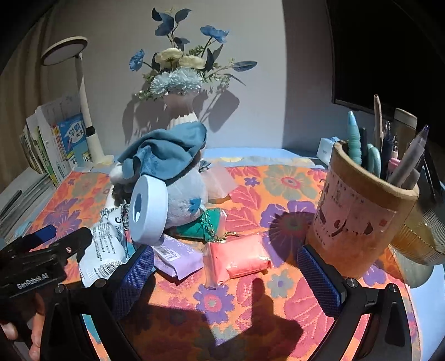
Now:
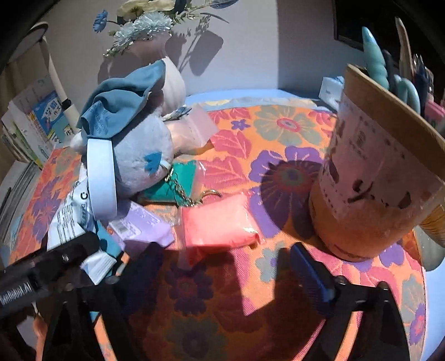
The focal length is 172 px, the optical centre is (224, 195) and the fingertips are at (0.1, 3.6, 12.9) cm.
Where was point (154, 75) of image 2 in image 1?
[196, 136]
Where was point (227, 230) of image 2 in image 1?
[248, 258]
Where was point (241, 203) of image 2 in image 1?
[258, 240]
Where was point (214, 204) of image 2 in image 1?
[237, 240]
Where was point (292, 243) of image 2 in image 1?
[293, 270]
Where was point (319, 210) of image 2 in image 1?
[313, 245]
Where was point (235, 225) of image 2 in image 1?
[254, 254]
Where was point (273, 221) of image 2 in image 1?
[279, 255]
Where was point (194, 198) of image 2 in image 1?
[219, 237]
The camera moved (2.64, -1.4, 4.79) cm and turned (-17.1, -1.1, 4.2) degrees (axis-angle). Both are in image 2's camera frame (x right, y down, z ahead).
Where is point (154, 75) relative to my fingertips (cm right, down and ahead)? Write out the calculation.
In image 1: (196, 136)
Lens distortion: too large to triangulate
Estimated depth ≈ 11.4 cm
Right of the camera ≈ -6.2 cm
Down from the camera ≈ -10.6 cm
From the fingertips = (right, down, depth) - fingertips = (-6.2, -10.6, 11.4) - (0.1, 3.6, 12.9) = (-6.3, -14.2, -1.5) cm
Between the fingers? no
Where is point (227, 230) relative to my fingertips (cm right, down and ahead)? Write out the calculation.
In image 1: (248, 258)
Lens distortion: too large to triangulate
Estimated depth ≈ 11.7 cm
Right of the camera = (x - centre x) × depth / focal length = (227 - 224) × 11.7 / 172 = 0.2 cm
Down from the camera = (y - centre y) × depth / focal length = (230 - 195) × 11.7 / 172 = 2.4 cm
From the fingertips = (right, down, depth) - fingertips = (0.2, 2.4, 11.7) - (0.1, 3.6, 12.9) = (0.1, -1.2, -1.2) cm
Between the fingers? maybe
